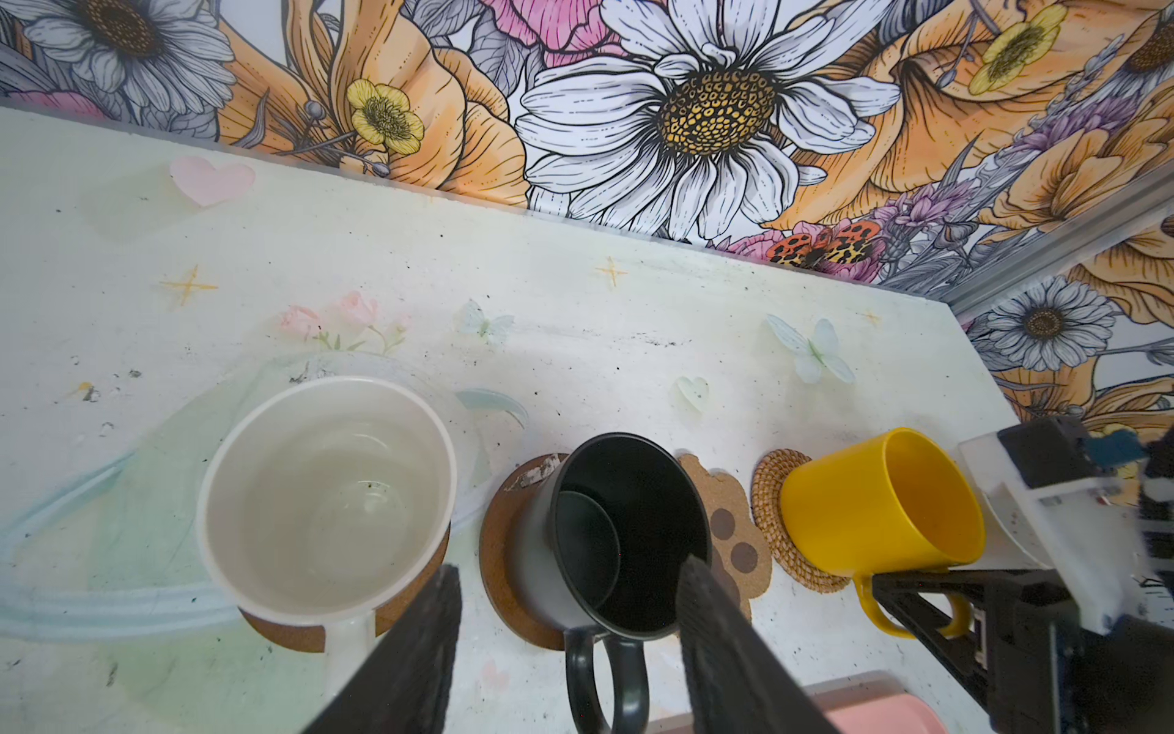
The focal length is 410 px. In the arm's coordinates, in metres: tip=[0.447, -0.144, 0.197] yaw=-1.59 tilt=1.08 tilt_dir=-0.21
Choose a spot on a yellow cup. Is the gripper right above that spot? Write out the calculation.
Yellow cup: pixel (878, 506)
Where the gripper would land: (465, 626)
Error right in the picture ≈ 0.241 m
Error up in the picture ≈ 0.057 m
Picture right, in the arm's axes = (cos(yaw), sin(yaw)) = (cos(-1.59), sin(-1.59)) = (-0.019, -1.000)
Picture up, in the arm's axes = (-sin(yaw), cos(yaw)) = (1.000, -0.019)
Move = error right × picture right + error up × picture up = 0.241 × (-0.019, -1.000) + 0.057 × (1.000, -0.019) = (0.052, -0.242) m
Target = tip + move = (0.447, -0.144) + (0.052, -0.242) = (0.499, -0.386) m
Length of the move = √(0.052² + (-0.242)²) = 0.248 m
Lined up (within 0.02 m)? 0.248 ≥ 0.02, so no
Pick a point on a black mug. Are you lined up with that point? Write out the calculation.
Black mug: pixel (613, 523)
Where the gripper would land: (465, 626)
Error right in the picture ≈ 0.088 m
Error up in the picture ≈ 0.053 m
Picture right, in the arm's axes = (cos(yaw), sin(yaw)) = (cos(-1.59), sin(-1.59)) = (-0.019, -1.000)
Picture up, in the arm's axes = (-sin(yaw), cos(yaw)) = (1.000, -0.019)
Move = error right × picture right + error up × picture up = 0.088 × (-0.019, -1.000) + 0.053 × (1.000, -0.019) = (0.051, -0.089) m
Target = tip + move = (0.447, -0.144) + (0.051, -0.089) = (0.498, -0.233) m
Length of the move = √(0.051² + (-0.089)²) = 0.103 m
Lined up (within 0.02 m)? 0.103 ≥ 0.02, so no
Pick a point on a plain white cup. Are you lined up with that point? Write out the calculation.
Plain white cup: pixel (376, 498)
Where the gripper would land: (465, 626)
Error right in the picture ≈ -0.060 m
Error up in the picture ≈ 0.058 m
Picture right, in the arm's axes = (cos(yaw), sin(yaw)) = (cos(-1.59), sin(-1.59)) = (-0.019, -1.000)
Picture up, in the arm's axes = (-sin(yaw), cos(yaw)) = (1.000, -0.019)
Move = error right × picture right + error up × picture up = -0.060 × (-0.019, -1.000) + 0.058 × (1.000, -0.019) = (0.059, 0.059) m
Target = tip + move = (0.447, -0.144) + (0.059, 0.059) = (0.506, -0.085) m
Length of the move = √(0.059² + 0.059²) = 0.083 m
Lined up (within 0.02 m)? 0.083 ≥ 0.02, so no
